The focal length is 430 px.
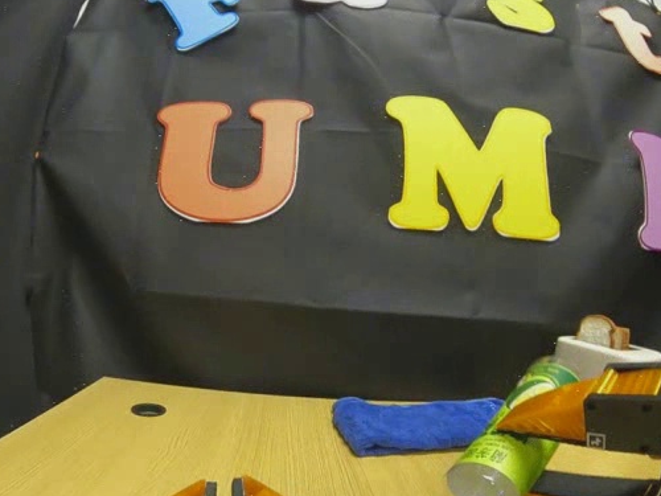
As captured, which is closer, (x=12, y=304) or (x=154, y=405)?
(x=154, y=405)

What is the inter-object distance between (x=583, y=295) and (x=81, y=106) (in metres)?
1.122

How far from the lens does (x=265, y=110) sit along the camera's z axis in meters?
0.805

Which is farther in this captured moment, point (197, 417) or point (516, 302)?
point (516, 302)

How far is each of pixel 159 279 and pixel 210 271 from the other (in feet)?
0.331

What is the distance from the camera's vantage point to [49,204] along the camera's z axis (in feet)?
2.399

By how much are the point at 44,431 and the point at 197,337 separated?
1.171 ft

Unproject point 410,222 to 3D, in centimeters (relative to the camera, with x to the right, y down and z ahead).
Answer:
(14.5, -5.3, 75.1)

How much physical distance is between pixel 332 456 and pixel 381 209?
0.477 metres

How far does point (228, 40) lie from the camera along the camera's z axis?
33.14 inches

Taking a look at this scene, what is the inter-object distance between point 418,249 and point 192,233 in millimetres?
410

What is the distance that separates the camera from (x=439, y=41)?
81.1 cm

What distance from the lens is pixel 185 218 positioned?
0.754m

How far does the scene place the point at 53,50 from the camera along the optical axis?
0.754 m

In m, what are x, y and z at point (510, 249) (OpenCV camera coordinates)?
(0.338, -0.009, 0.738)

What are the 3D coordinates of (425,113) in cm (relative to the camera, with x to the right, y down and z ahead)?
(19.6, -29.9, 78.1)

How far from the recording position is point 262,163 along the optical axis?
781 millimetres

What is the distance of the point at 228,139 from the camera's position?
793mm

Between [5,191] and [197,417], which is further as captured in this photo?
[5,191]

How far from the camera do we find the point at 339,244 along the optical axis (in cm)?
74.4

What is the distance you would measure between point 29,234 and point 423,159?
794 mm
